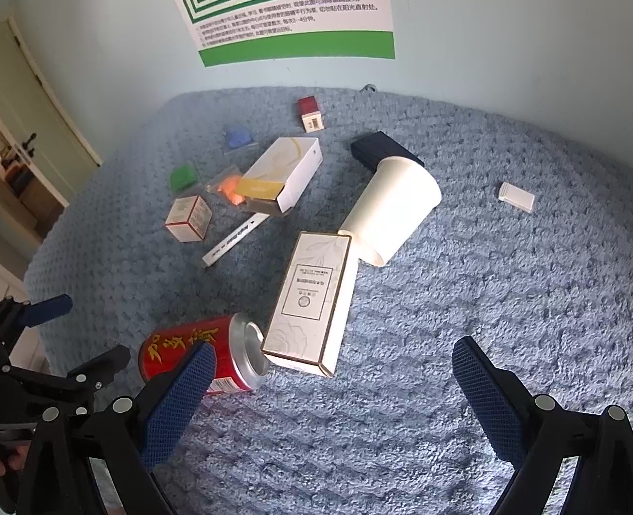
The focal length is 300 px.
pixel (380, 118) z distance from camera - 41.3 centimeters
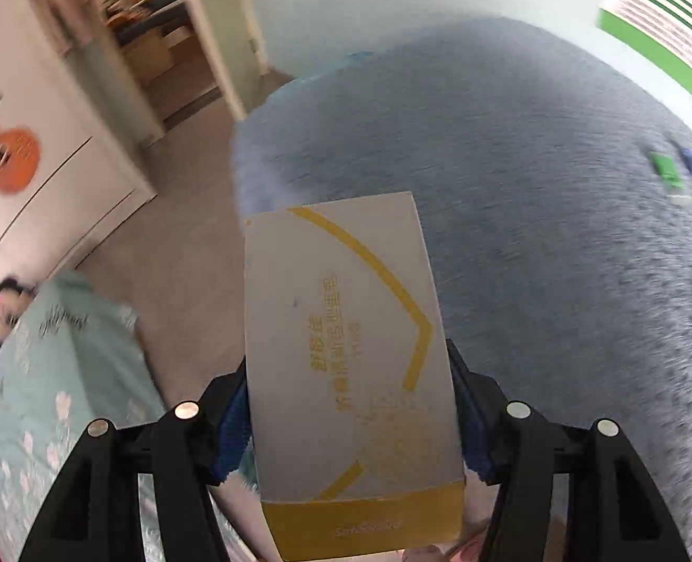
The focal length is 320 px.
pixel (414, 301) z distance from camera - 9.9 centimeters
